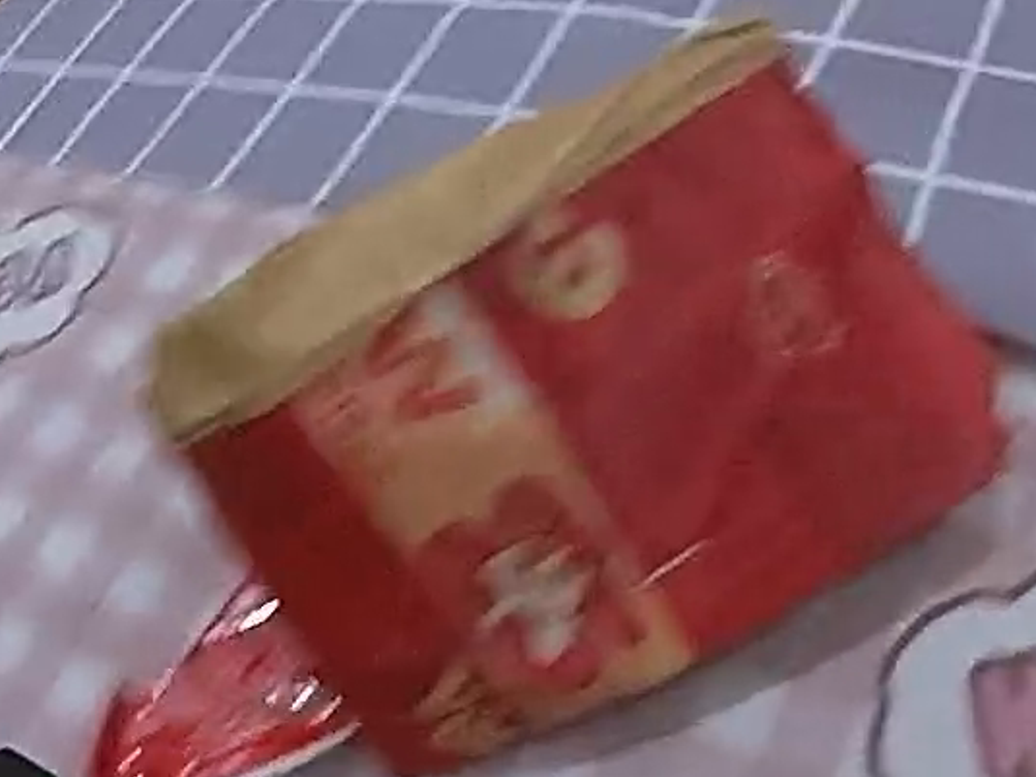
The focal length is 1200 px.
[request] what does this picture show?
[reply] a blurry close-up of a red and tan package on a pink and white checkered surface, with a shiny red wrapped item beside it and a grey surface with a white grid behind.
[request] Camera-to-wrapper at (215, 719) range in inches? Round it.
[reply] 8
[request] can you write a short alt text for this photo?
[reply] a red package with a tan top edge lying on a pink checkered cloth or mat.
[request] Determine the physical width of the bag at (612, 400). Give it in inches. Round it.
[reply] 5
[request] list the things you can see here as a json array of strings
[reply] ["red and tan package", "shiny red wrapped item", "pink and white checkered cloth or mat", "grey surface with white grid lines"]
